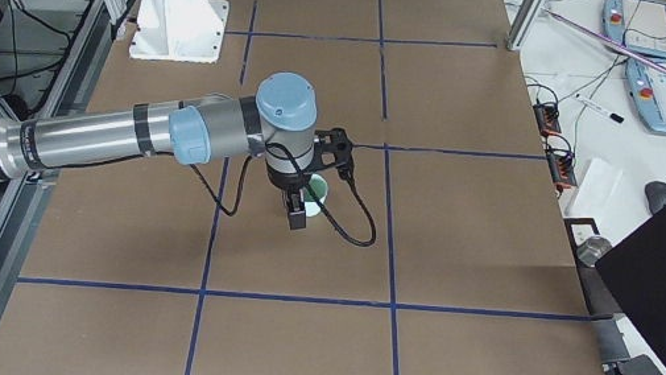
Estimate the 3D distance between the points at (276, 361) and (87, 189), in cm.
60.0
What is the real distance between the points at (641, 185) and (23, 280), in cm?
152.6
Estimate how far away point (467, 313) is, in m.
0.995
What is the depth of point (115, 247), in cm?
108.0
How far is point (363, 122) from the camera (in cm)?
128.6
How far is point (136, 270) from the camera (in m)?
1.052
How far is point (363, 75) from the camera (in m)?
1.379
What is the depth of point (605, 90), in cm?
149.4
